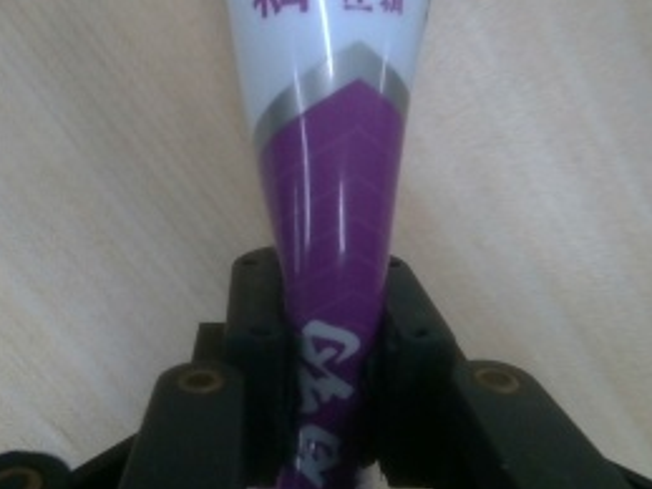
<question>Where along the depth axis is the spot at column 240, row 391, counting from the camera, in cm? A rough figure will do.</question>
<answer>7</answer>
<question>For this image, determine the depth of the tube at column 331, row 205. Give it in cm. A rough figure will do.</question>
<answer>7</answer>
<question>How far off is the spot at column 542, row 260 from whoever took this picture, in cm? A rough figure will do.</question>
<answer>12</answer>
